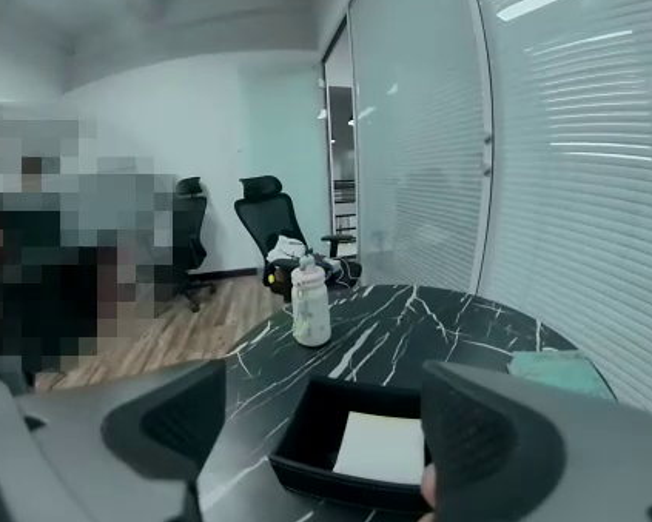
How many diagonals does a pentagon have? A pentagon has five diagonals.
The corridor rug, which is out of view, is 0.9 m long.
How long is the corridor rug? 0.9 m
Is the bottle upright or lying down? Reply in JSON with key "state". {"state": "upright"}
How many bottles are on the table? There is one bottle on the table.
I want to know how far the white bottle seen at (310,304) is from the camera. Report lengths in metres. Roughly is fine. The white bottle seen at (310,304) sits about 0.46 m away.
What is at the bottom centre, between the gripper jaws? A black open-topped tray
